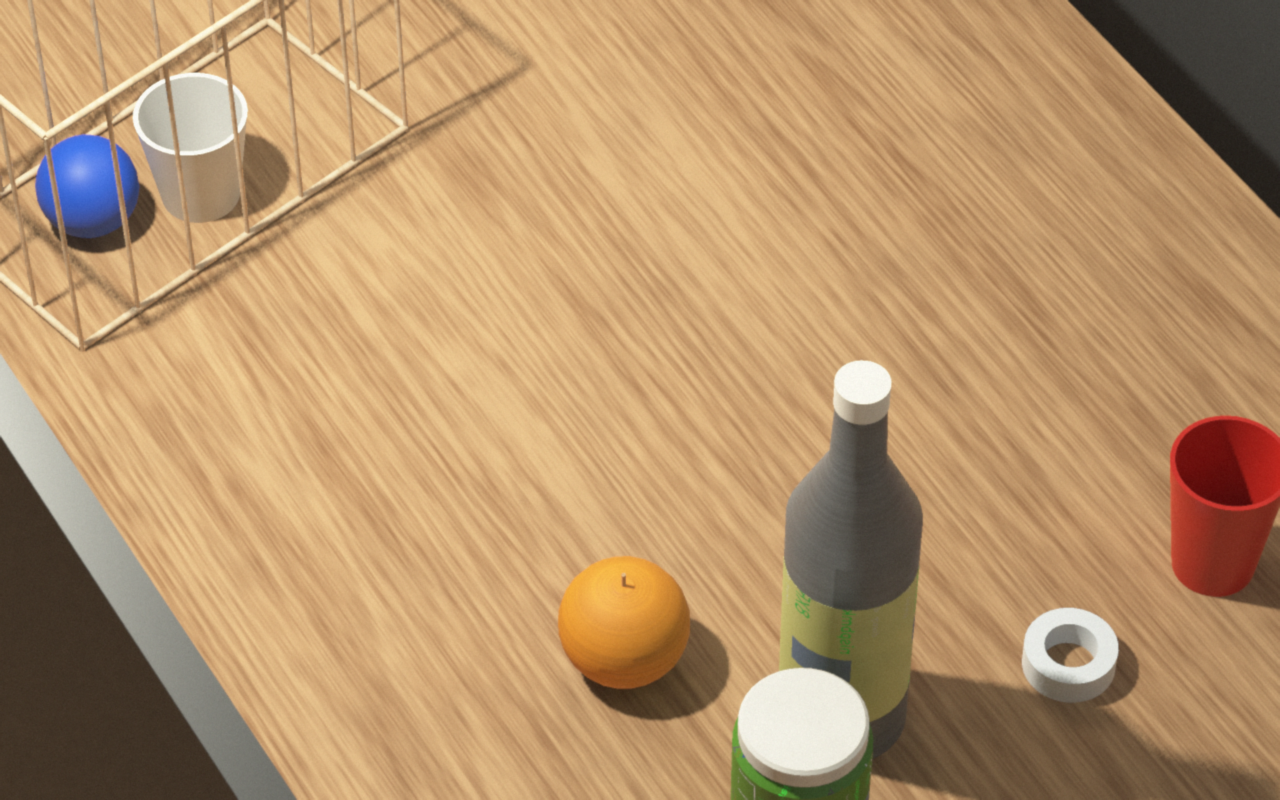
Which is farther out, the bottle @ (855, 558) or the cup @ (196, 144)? The cup is more distant.
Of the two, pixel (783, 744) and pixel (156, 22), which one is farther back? Probably pixel (156, 22).
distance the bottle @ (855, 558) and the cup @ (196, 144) The distance is about 65 cm.
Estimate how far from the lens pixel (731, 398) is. It's roughly 244 cm from the lens.
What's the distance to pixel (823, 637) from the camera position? Approximately 217 cm.
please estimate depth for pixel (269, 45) Somewhere near 264 cm.
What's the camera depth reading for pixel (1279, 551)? Looks like 236 cm.
